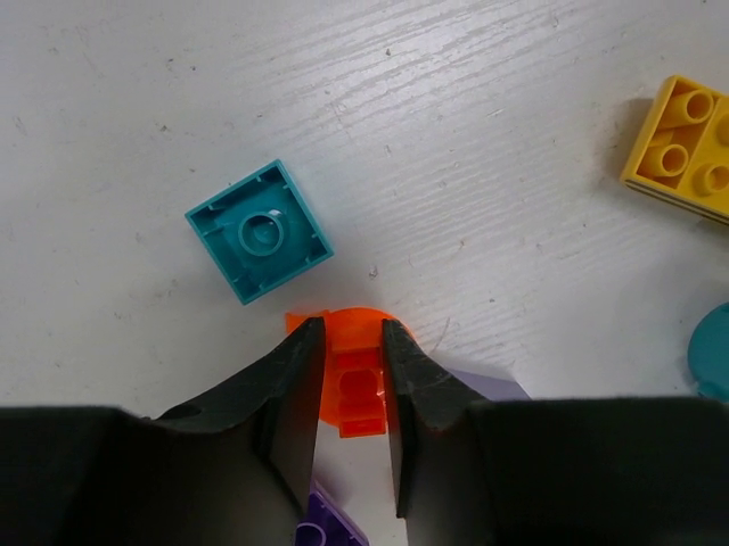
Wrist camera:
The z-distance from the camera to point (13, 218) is 0.145 metres.
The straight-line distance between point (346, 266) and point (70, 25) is 0.113 metres.
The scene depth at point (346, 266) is 0.155 metres.
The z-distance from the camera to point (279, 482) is 0.083 metres.
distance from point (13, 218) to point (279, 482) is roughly 0.132 metres
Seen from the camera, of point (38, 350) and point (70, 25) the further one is point (38, 350).
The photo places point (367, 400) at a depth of 0.143 metres.
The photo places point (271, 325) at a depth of 0.158 metres.
